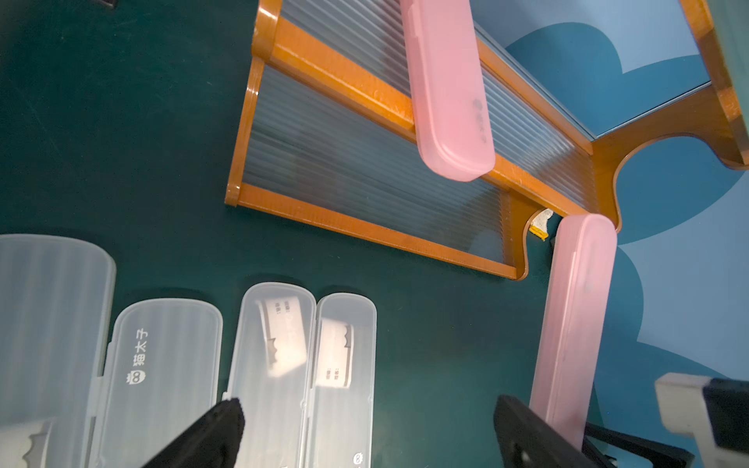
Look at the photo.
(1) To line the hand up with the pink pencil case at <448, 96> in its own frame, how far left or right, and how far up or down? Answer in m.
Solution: right 0.057, up 0.094
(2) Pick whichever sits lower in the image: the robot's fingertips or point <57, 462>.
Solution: point <57, 462>
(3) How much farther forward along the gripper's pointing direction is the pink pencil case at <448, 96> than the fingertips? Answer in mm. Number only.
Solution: 158
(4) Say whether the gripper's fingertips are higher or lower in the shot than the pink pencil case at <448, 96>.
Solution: lower
